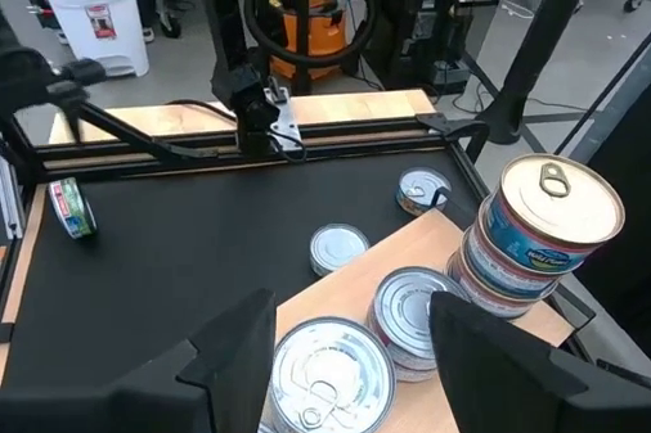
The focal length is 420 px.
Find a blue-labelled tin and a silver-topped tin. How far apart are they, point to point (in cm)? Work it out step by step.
Blue-labelled tin: pixel (552, 213), depth ~ 29.0 cm
Silver-topped tin: pixel (337, 239), depth ~ 61.1 cm
Difference in the image plane ~ 13.8 cm
Depth difference = 61.1 - 29.0 = 32.1 cm
Distance = sqrt(difference in the image plane**2 + depth difference**2) = sqrt(13.8**2 + 32.1**2) = 34.9 cm
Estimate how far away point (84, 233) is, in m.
0.608
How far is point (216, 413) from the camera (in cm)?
6.0
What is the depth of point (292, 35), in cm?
206.1
